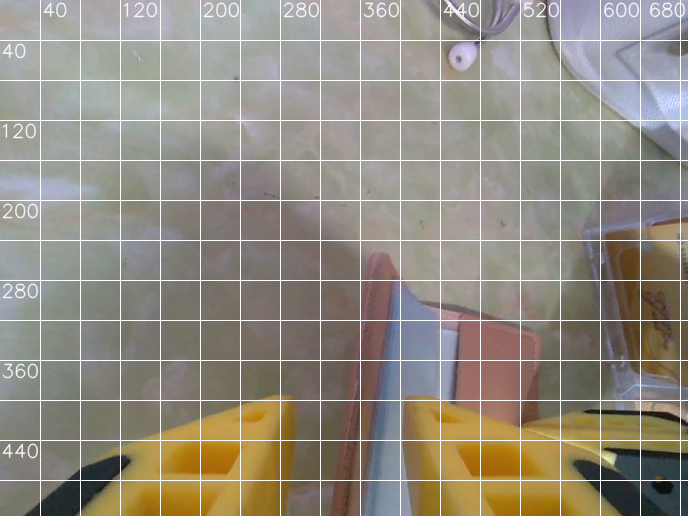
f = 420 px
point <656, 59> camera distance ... 23 cm.
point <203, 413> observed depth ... 12 cm.
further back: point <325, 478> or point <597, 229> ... Point <597, 229>.
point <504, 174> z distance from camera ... 21 cm.
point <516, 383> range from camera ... 19 cm.
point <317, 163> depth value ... 15 cm.
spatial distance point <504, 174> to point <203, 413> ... 17 cm.
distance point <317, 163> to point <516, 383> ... 13 cm.
